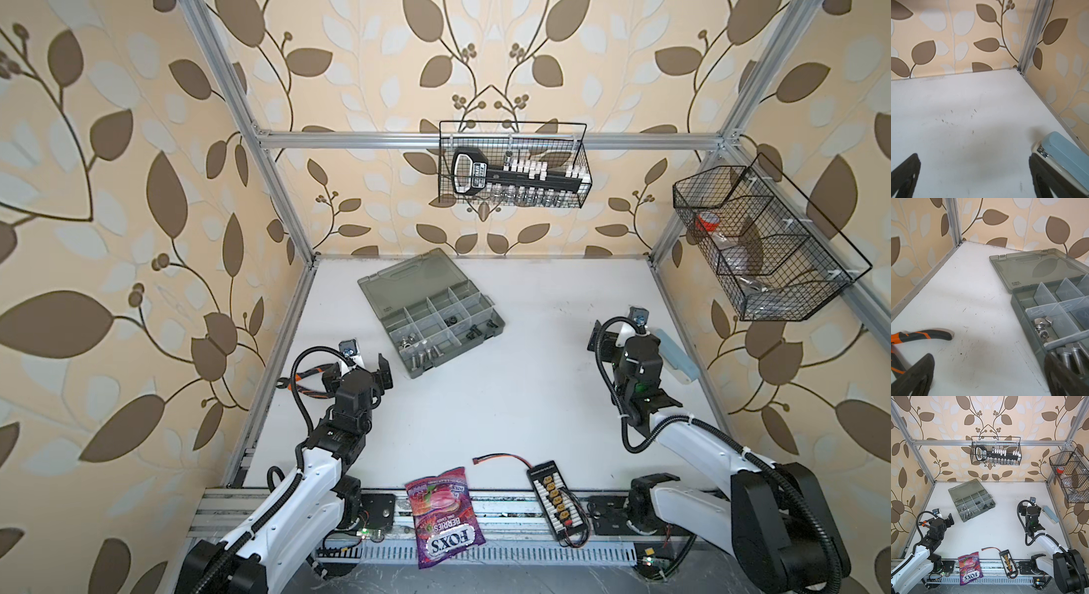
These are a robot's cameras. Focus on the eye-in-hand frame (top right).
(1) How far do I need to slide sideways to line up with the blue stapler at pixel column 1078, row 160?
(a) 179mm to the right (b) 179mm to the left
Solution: (a) 179mm to the right
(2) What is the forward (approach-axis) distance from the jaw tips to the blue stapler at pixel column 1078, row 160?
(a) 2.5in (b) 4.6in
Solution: (a) 2.5in
